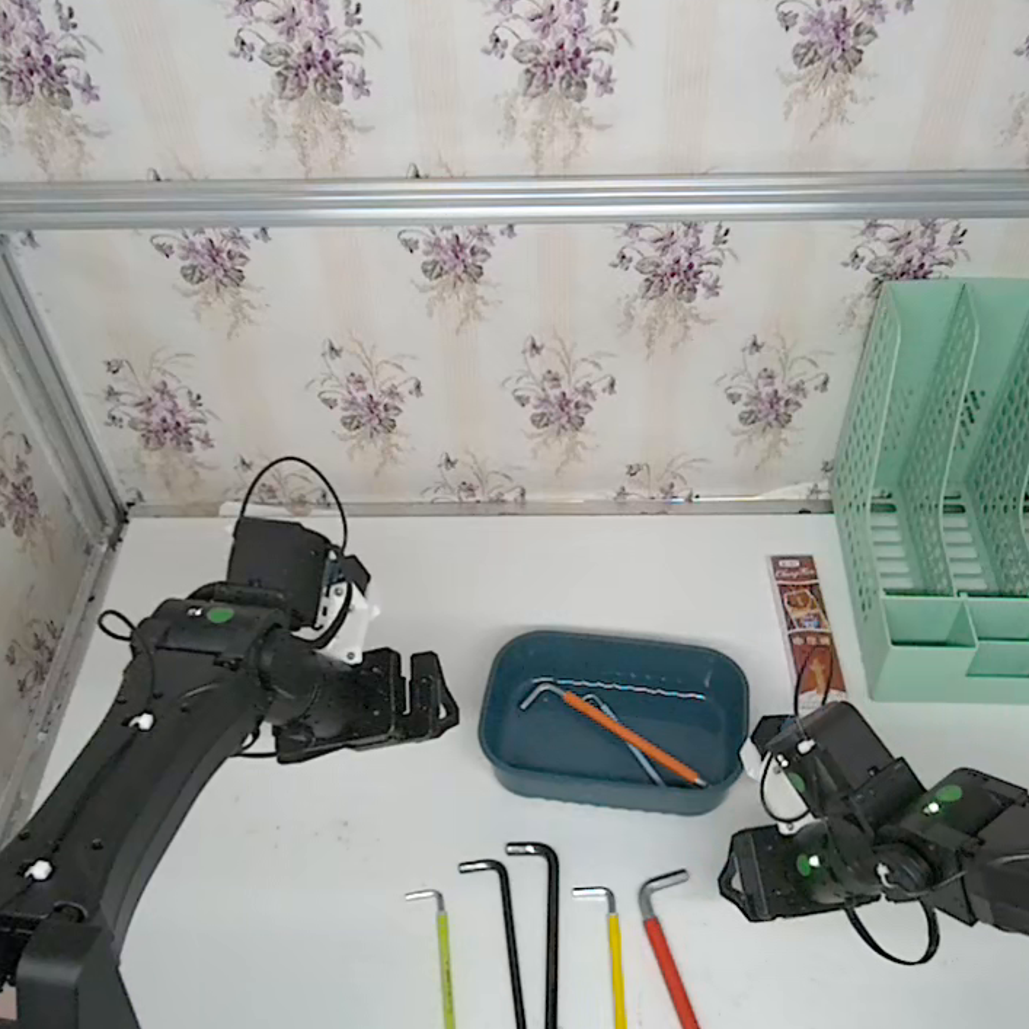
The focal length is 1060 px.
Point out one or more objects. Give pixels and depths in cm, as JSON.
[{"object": "yellow handled hex key", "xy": [614, 940], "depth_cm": 90.2}, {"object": "long black hex key", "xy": [555, 856], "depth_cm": 94.5}, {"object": "orange handled hex key", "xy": [572, 697], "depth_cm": 105.0}, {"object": "short black hex key", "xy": [497, 866], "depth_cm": 94.5}, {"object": "green handled hex key", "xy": [443, 919], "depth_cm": 91.6}]
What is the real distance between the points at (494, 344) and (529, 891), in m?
0.559
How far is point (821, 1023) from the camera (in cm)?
86.1
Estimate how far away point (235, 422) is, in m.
1.176
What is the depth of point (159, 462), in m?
1.216
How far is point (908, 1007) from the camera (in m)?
0.867
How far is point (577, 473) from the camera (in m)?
1.243
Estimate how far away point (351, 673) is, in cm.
75.7
